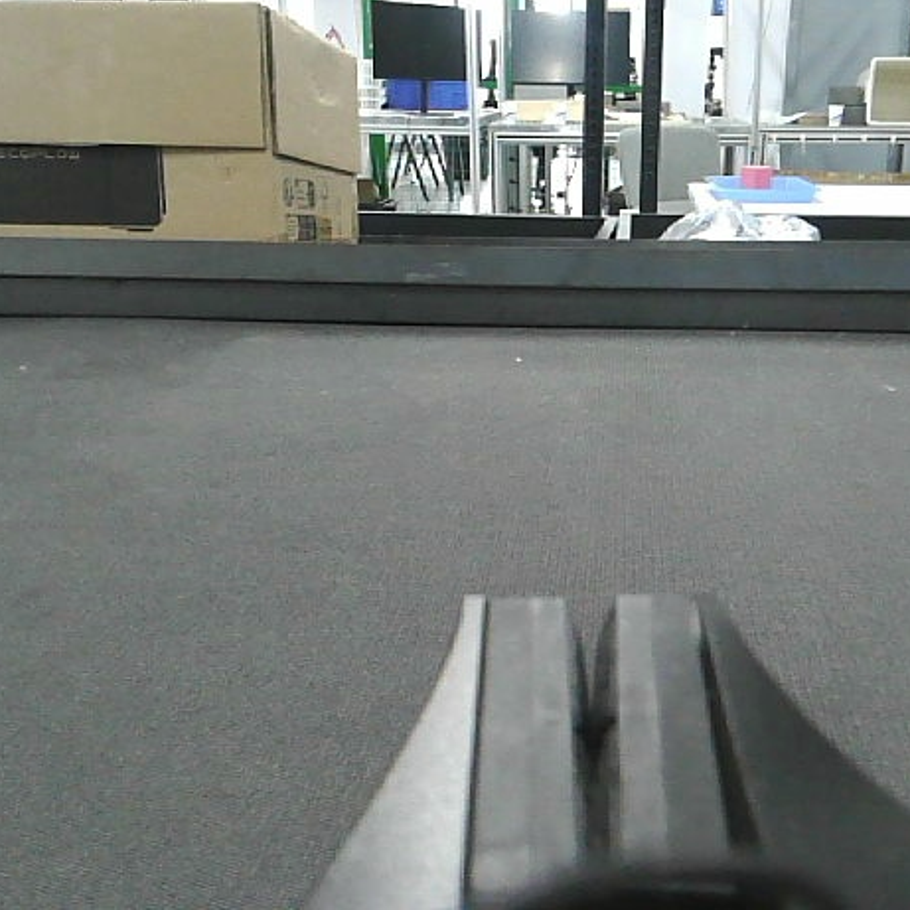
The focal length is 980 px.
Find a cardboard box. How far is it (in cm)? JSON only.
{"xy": [239, 101], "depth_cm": 90.8}
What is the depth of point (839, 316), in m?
0.946
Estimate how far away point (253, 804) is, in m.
0.325
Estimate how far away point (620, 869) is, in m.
0.071
